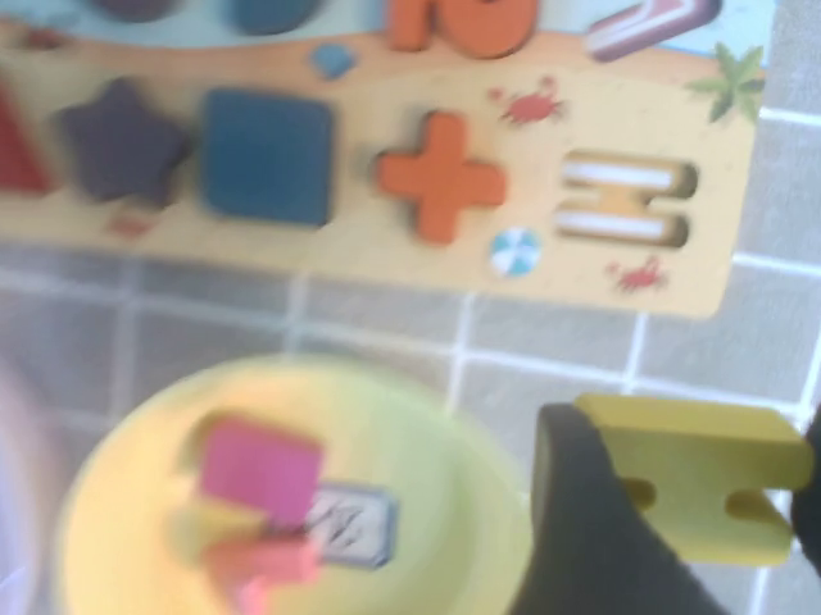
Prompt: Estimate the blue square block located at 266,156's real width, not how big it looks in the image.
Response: around 3.4 centimeters

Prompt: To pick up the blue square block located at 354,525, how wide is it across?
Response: around 2.7 centimeters

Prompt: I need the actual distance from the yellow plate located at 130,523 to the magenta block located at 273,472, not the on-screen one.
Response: around 3.9 centimeters

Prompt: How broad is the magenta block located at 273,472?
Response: around 3.3 centimeters

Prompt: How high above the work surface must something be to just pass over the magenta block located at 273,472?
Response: around 1.6 centimeters

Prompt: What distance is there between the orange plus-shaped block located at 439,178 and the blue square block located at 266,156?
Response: around 4.6 centimeters

